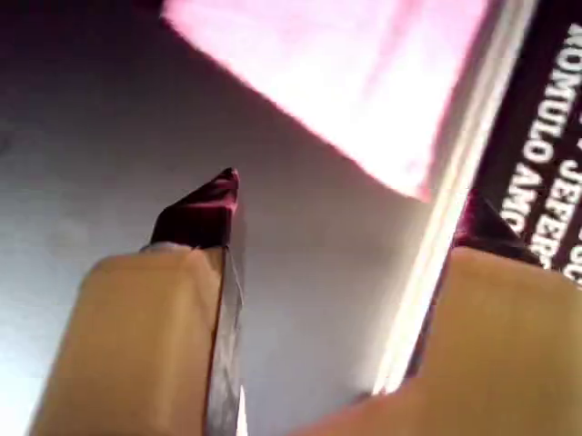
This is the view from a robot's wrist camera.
depth of point (x=569, y=68): 51.7cm.
point (x=546, y=161) depth estimate: 54.0cm.
true distance point (x=513, y=52) to point (x=566, y=202): 18.4cm.
point (x=519, y=183) depth from viewpoint: 55.8cm.
Distance (point (x=569, y=68), point (x=546, y=161)): 10.3cm.
spatial distance point (x=565, y=187) to point (x=519, y=183): 4.8cm.
lens-to-point (x=486, y=159) distance: 57.5cm.
point (x=513, y=52) z distance from camera: 54.3cm.
